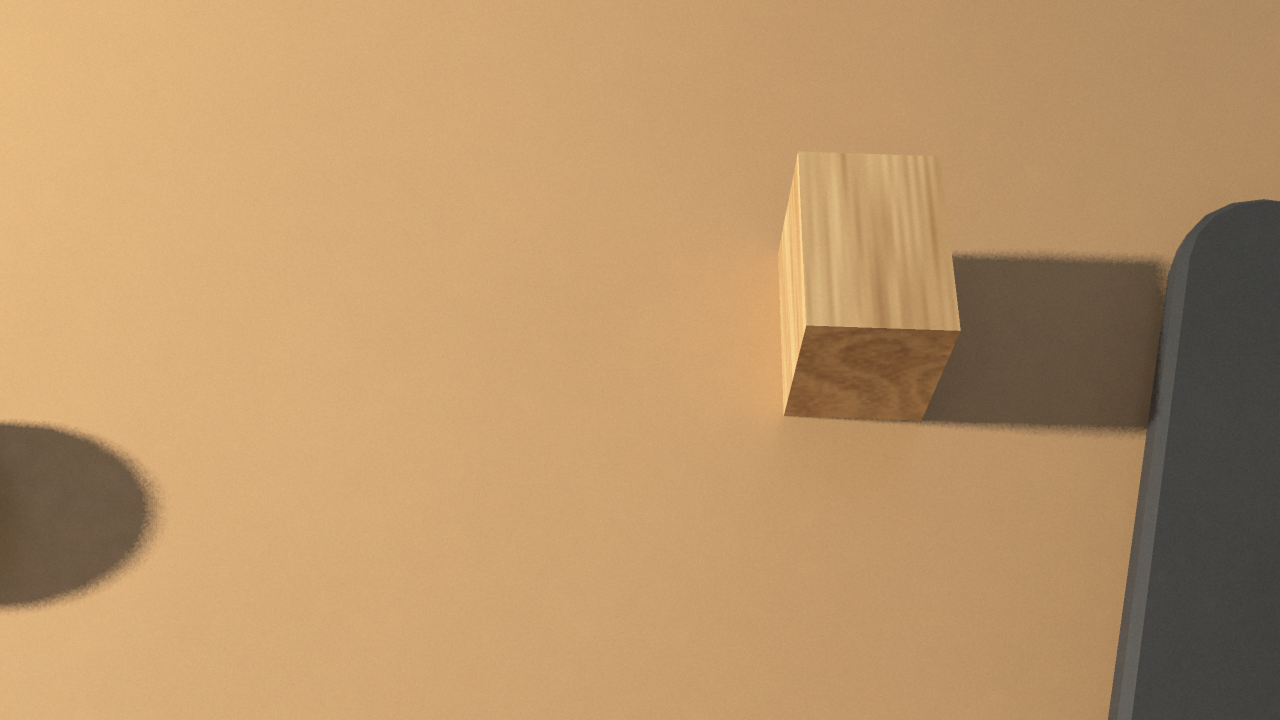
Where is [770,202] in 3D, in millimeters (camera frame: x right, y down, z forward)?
(31, -38, 319)

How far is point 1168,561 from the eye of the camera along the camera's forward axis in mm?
263

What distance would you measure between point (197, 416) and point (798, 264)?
0.132m

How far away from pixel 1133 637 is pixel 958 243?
101 millimetres

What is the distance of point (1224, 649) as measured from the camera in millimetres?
254

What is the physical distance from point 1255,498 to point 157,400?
23.0 cm

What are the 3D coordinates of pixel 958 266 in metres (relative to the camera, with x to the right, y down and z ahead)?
(0.074, -0.022, 0.311)

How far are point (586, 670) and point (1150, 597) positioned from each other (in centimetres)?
11.0

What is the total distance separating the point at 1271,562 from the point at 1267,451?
2.5 cm

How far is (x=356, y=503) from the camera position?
0.907 feet

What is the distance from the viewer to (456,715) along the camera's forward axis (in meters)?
0.254

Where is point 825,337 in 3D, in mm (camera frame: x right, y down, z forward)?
(36, -4, 261)

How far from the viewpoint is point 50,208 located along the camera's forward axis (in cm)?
31.3

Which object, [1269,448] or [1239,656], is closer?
[1239,656]

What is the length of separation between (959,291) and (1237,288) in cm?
6.0

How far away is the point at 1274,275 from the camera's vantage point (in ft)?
0.982

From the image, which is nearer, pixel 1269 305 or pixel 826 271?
pixel 826 271

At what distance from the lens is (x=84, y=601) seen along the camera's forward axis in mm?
264

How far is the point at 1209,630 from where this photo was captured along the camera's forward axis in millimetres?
256

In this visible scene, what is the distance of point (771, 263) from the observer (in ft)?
1.017
